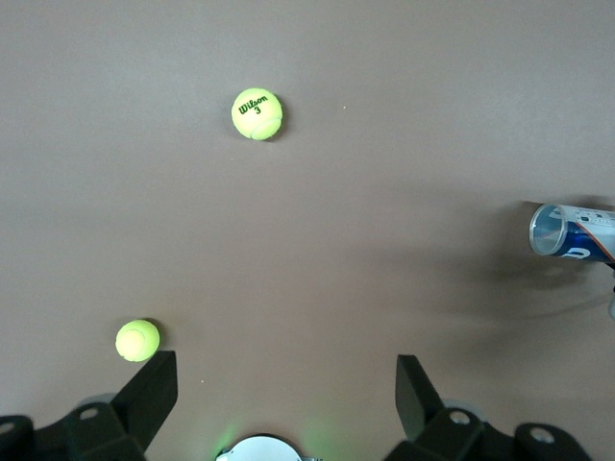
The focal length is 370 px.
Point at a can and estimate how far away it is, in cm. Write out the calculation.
Position in the image: (564, 230)
Opposite edges: (570, 257), (576, 208)
Size in the image = sqrt((576 - 570)**2 + (257 - 208)**2) = 49 px
Actual size ~ 6.7 cm
Distance = focal length * actual size / size in the image = 370 * 6.7 / 49 = 50.6 cm
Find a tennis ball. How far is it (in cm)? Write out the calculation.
Position in the image: (257, 108)
Opposite edges: (257, 88), (257, 139)
Size in the image = 139 - 88 = 51 px
Actual size ~ 6.6 cm
Distance = focal length * actual size / size in the image = 370 * 6.6 / 51 = 47.9 cm
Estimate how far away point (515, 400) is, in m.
0.651
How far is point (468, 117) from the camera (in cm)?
53.3
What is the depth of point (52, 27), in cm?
52.9
